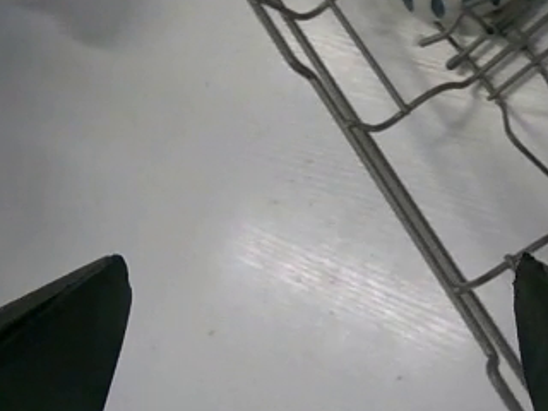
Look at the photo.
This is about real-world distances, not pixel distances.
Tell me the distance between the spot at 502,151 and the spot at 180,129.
24 cm
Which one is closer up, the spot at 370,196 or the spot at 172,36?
the spot at 370,196
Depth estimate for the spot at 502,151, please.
38 cm
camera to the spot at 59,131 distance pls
58 cm
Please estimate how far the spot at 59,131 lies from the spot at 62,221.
8 cm
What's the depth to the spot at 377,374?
42 cm
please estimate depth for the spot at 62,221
58 cm
